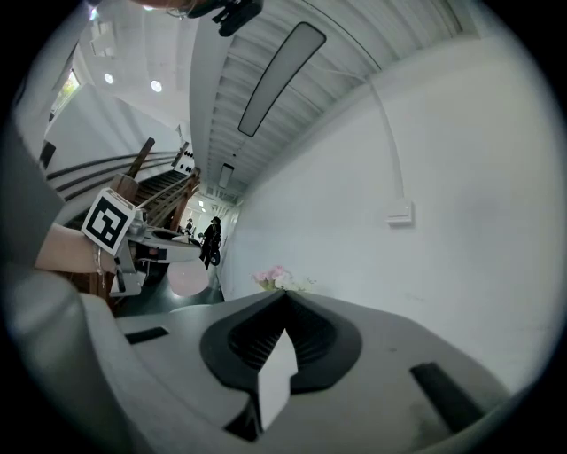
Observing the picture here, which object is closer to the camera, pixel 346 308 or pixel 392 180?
pixel 346 308

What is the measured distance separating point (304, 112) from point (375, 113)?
950 mm

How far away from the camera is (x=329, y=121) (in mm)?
1018

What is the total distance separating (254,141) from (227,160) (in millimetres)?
1003

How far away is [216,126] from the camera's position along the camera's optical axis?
65.07 inches

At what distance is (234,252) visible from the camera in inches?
93.31

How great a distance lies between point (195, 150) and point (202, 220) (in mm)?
4424

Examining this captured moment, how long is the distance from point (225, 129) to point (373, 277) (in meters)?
2.408

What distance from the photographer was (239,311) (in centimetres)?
7.1

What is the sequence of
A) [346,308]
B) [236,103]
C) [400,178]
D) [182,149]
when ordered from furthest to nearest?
[182,149]
[236,103]
[400,178]
[346,308]

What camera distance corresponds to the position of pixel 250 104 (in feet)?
3.048

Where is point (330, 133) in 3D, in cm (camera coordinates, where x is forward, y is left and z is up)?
(94.7, -37.8, 74.2)

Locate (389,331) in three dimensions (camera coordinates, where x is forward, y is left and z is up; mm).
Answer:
(43, -50, -52)

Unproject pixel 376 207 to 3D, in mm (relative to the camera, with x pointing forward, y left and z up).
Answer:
(478, -378, 63)

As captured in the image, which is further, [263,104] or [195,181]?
[195,181]

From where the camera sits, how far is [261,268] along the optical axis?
119.5 cm

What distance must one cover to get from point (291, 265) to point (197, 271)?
69.3cm

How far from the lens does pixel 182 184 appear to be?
2.415m

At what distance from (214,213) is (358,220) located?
6220mm

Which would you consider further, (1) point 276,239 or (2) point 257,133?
(2) point 257,133

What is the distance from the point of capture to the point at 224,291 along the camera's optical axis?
2.163 m

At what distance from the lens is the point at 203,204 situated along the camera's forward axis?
5468mm

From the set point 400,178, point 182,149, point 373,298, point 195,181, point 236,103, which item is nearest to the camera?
point 373,298
